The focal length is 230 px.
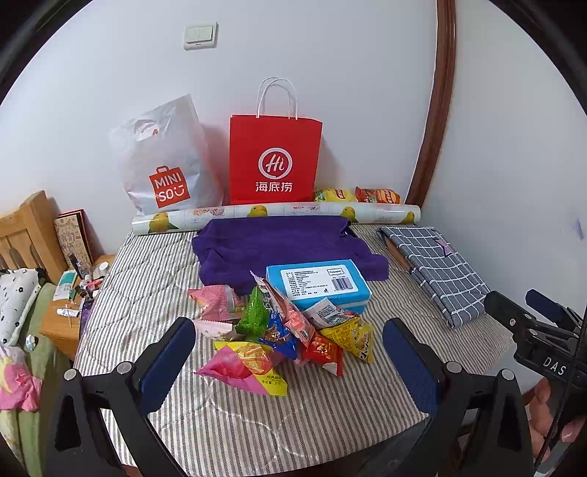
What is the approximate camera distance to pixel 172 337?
0.275 ft

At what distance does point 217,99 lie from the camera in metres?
0.478

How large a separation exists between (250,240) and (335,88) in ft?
1.658

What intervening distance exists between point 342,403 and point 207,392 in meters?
0.178

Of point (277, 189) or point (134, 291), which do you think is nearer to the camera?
point (134, 291)

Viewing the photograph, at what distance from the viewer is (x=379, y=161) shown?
70.3 centimetres

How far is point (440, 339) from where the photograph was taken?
0.333m

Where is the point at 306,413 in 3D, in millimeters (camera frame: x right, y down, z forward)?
(23, 200, 235)

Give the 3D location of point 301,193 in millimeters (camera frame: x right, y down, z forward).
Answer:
(35, -168, 596)

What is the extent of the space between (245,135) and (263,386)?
0.497 m

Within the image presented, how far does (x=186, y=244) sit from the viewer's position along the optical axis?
48.8 cm

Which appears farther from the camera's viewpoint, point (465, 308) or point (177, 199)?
point (177, 199)

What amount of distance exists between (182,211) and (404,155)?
2.509 ft

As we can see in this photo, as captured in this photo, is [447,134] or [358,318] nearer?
[358,318]

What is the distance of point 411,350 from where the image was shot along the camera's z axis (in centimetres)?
7.7

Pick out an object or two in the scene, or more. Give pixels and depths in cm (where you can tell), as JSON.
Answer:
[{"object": "wooden bedside stand", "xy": [60, 328]}, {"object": "blue box", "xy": [317, 284], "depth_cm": 34.3}, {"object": "red paper bag", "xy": [275, 158], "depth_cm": 51.9}, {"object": "purple towel", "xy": [279, 242], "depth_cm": 52.0}, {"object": "striped table", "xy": [257, 415], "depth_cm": 22.8}, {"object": "white Miniso plastic bag", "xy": [161, 161], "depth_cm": 42.3}]

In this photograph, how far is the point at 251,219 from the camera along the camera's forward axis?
0.536m

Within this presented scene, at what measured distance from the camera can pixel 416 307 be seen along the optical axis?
398mm
